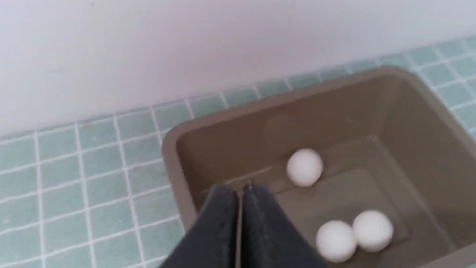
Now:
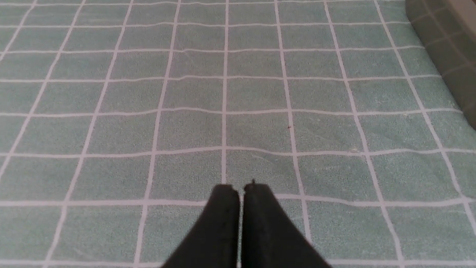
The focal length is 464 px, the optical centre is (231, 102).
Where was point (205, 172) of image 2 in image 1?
out of view
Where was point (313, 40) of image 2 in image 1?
[124, 252]
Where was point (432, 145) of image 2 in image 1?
out of view
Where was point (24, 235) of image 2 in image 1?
out of view
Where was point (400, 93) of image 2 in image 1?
out of view
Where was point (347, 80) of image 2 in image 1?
out of view
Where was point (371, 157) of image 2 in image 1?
out of view
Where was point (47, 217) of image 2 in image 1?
out of view
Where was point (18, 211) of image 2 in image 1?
out of view
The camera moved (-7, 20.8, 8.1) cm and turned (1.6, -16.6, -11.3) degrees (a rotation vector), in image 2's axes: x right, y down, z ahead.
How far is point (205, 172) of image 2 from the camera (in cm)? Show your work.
Same point in image 1: out of view, so can't triangulate
Estimated depth ~ 29.4 cm
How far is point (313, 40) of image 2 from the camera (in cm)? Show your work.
Same point in image 1: (124, 252)
Lens distortion: small
Corrected for the turn = (124, 252) rotated by (-1.6, 16.6, 11.3) degrees = (231, 251)
Disparity in y = 251 - 40 = 211 px
Pixels from centre = 251 - 102 = 149 px
Depth = (focal length * move down - pixels from centre * move ahead) / disparity = (464 * 20.8 - 149 * 8.1) / 211 = (9651.2 - 1206.9) / 211 = 8444.3 / 211 = 40.0 cm
